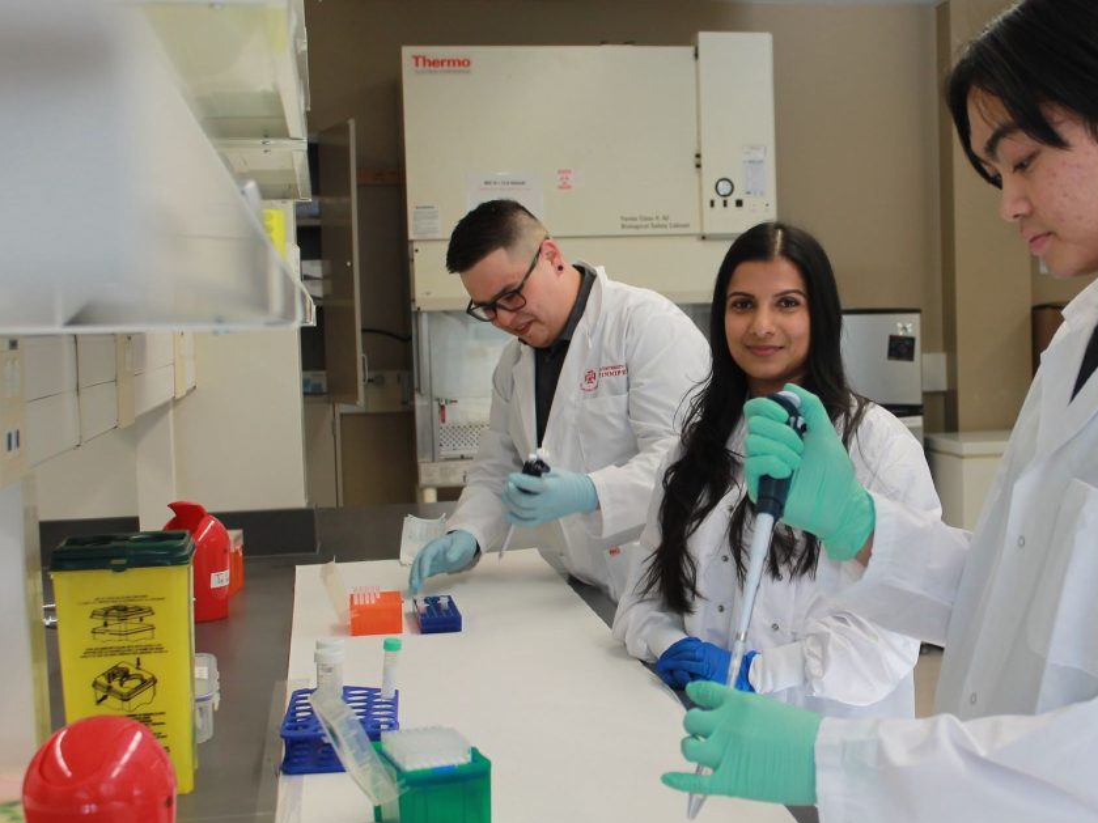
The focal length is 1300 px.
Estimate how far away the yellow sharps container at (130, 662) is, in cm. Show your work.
Edge pixels: (177, 531), (180, 793)
Real size ≈ 26.5 cm
Size in pixels = √((180 - 177)² + (793 - 531)²) = 262 px
Distance = focal length × real size / size in pixels = 1300 × 26.5 / 262 = 131.5 cm
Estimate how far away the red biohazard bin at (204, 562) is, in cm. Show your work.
Edge pixels: (183, 500), (223, 618)
Real size ≈ 22.3 cm
Size in pixels = √((223 - 183)² + (618 - 500)²) = 125 px
Distance = focal length × real size / size in pixels = 1300 × 22.3 / 125 = 231.9 cm
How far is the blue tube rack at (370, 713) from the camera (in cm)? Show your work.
Edge pixels: (280, 727), (399, 727)
Real size ≈ 13.4 cm
Size in pixels = 399 - 280 = 119 px
Distance = focal length × real size / size in pixels = 1300 × 13.4 / 119 = 146.4 cm
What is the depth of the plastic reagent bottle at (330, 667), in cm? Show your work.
Edge pixels: (329, 636), (329, 694)
Real size ≈ 7.1 cm
Size in pixels = 694 - 636 = 58 px
Distance = focal length × real size / size in pixels = 1300 × 7.1 / 58 = 159.1 cm
